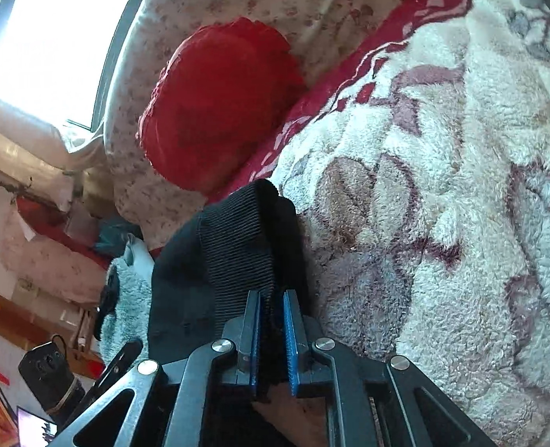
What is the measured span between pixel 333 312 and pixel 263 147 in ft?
0.940

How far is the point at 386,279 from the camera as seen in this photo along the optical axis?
0.101m

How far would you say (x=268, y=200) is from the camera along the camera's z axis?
155mm

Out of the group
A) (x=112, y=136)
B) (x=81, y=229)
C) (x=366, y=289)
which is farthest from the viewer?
(x=81, y=229)

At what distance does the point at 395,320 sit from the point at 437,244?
37 millimetres

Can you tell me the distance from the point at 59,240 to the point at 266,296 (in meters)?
1.468

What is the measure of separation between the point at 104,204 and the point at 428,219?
1.544m

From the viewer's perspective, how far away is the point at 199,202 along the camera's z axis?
0.695 metres

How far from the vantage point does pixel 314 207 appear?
0.531ft

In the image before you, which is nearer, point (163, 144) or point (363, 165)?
point (363, 165)

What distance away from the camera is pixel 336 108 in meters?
0.197

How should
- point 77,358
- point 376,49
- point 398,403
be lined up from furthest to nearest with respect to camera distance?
1. point 77,358
2. point 376,49
3. point 398,403

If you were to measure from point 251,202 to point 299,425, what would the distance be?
0.150 m

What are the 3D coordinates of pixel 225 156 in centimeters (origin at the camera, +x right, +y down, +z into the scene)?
(-9.7, -13.2, 45.7)

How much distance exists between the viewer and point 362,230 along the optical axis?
125 millimetres

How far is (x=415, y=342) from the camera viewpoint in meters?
0.077

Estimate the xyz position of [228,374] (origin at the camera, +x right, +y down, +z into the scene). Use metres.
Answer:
(-0.015, 0.049, 0.066)

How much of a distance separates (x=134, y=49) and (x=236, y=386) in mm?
793

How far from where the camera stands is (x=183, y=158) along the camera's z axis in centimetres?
47.9

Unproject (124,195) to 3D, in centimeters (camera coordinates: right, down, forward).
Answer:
(-65.3, -12.8, 89.4)

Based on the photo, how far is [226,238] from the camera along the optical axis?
0.157 m

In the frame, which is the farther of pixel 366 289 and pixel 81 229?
pixel 81 229

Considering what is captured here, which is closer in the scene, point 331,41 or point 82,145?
point 331,41
